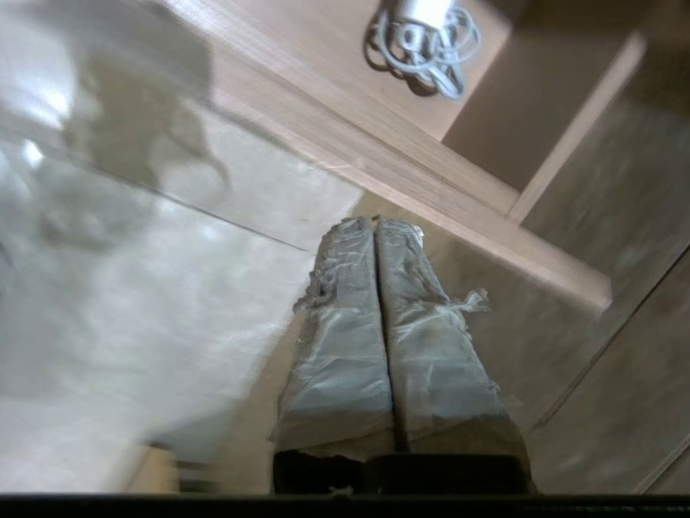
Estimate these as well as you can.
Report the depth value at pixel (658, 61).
~409 mm

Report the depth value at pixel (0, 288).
~575 mm

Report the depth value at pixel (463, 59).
~386 mm

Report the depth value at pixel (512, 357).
~435 mm

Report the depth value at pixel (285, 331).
~779 mm

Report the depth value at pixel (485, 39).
~384 mm

